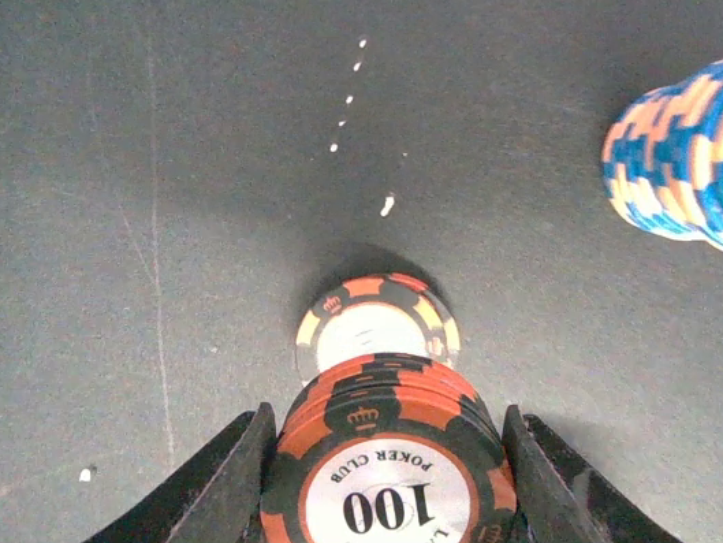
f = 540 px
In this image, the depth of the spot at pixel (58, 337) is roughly 14.9cm.
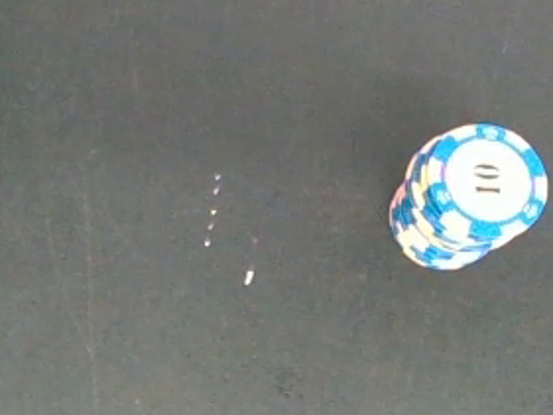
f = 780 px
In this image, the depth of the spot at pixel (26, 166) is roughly 29.9cm.
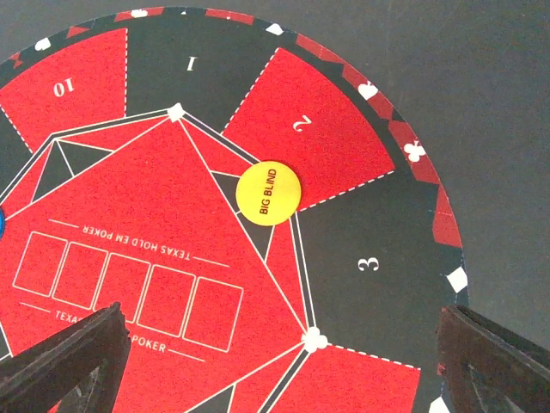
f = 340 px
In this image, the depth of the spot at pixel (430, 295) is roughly 22.4cm.
